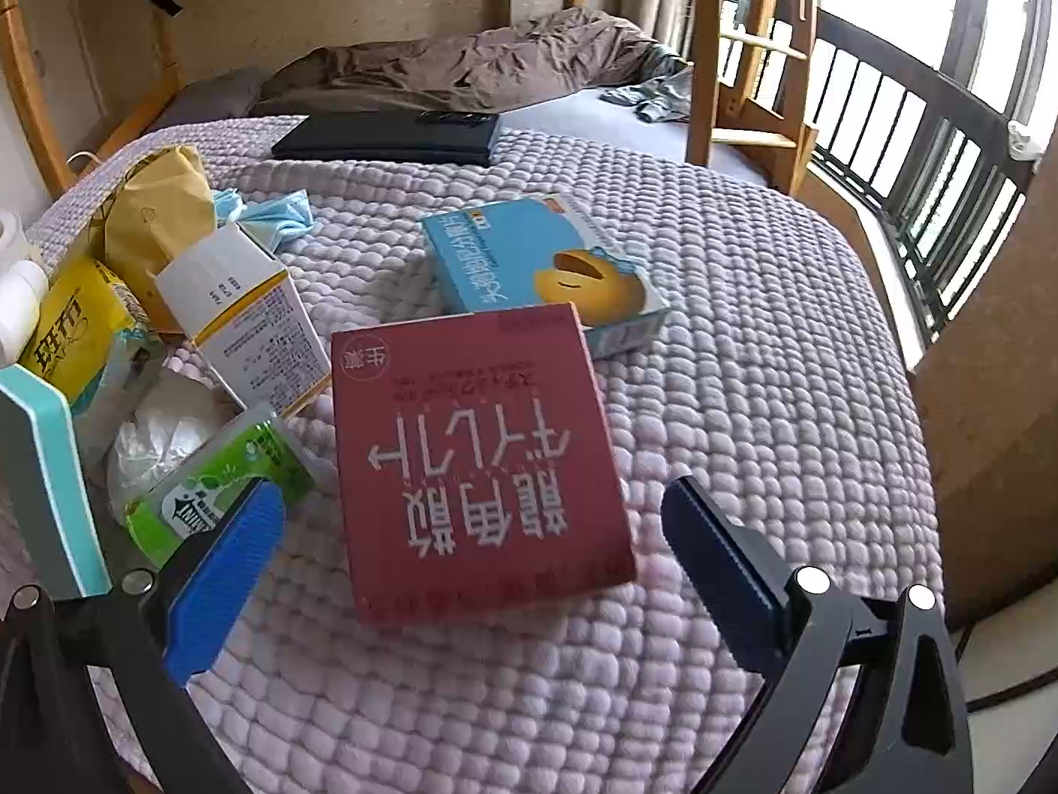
**Benchmarked against the red box at <476, 461>, is the blue box at <543, 266> farther or closer from the viewer's standpoint?
A. farther B. closer**
A

**In the camera image, is the blue box at <543, 266> up or down from the red box at <476, 461>?
A. down B. up**
B

**Does the red box at <476, 461> come in narrower than 100mm?
A. Yes B. No**
A

